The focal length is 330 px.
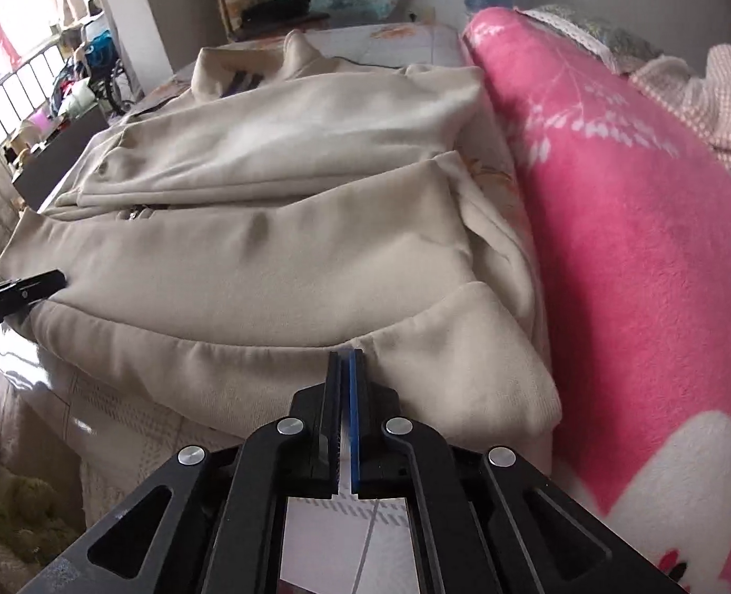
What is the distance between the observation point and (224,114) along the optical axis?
0.244 m

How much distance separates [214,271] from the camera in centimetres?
15.1

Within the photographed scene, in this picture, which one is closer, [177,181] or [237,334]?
[237,334]

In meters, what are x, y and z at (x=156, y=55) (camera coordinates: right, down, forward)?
(-1.011, -1.172, 0.998)

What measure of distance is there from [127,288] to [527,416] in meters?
0.203

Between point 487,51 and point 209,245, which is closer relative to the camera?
point 209,245

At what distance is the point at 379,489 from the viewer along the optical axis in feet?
0.211

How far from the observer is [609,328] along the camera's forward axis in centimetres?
11.3

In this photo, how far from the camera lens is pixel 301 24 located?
2.886 feet

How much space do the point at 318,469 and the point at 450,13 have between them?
6.361 feet

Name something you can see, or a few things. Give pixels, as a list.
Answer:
- thick pink blanket [634, 255]

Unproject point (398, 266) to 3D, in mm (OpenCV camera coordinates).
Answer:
(14, -13, 137)

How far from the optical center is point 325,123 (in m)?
0.204

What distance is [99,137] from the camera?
0.296m

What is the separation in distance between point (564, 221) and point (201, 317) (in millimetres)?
205

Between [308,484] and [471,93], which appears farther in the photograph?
[471,93]

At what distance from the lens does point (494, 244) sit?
13.8 centimetres

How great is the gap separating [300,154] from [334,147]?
2.0 centimetres
